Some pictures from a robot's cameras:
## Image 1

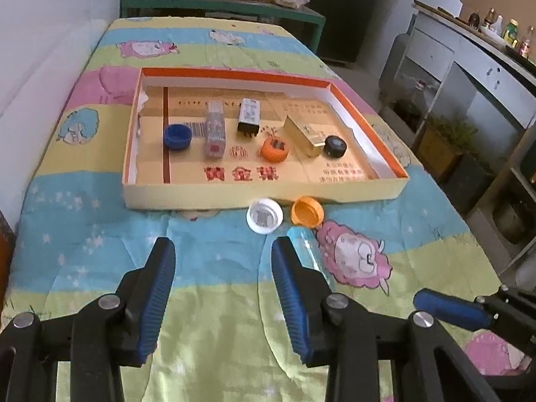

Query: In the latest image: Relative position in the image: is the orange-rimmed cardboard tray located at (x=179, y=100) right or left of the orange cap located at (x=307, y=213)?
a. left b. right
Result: a.
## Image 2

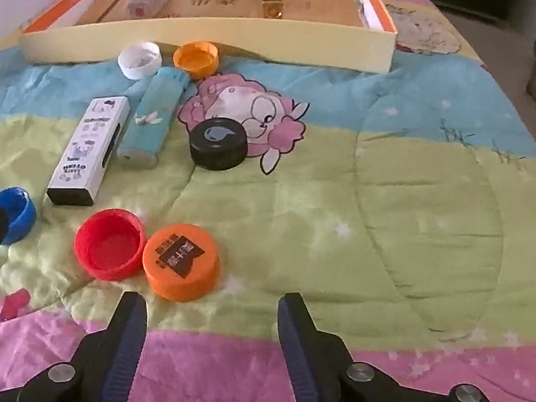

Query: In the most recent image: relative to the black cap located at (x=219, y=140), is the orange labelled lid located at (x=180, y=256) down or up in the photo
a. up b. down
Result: b.
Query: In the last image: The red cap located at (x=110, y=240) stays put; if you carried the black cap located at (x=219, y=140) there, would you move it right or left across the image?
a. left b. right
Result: a.
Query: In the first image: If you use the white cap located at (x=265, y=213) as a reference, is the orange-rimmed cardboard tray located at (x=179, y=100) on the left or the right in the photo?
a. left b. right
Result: a.
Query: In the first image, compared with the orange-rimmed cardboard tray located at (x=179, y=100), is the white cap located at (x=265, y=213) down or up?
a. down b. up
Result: a.
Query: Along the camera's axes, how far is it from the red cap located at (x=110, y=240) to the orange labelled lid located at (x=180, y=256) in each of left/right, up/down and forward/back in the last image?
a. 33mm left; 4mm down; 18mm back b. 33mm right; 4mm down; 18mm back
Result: b.
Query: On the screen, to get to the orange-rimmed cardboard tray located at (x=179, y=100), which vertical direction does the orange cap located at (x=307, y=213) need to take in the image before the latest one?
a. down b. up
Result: b.
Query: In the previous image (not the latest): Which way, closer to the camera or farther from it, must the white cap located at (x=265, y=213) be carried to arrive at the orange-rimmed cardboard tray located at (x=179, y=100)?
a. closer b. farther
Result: b.
